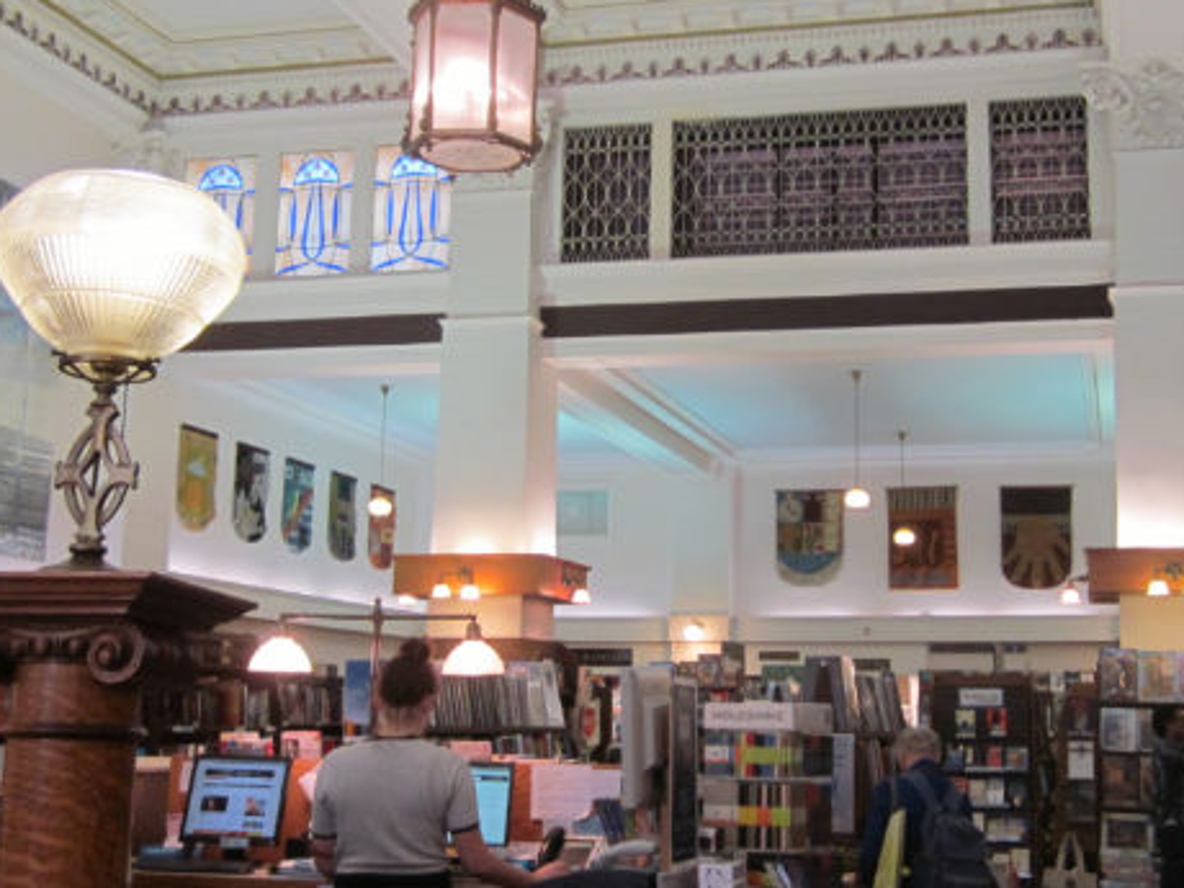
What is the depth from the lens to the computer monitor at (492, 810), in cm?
701.2
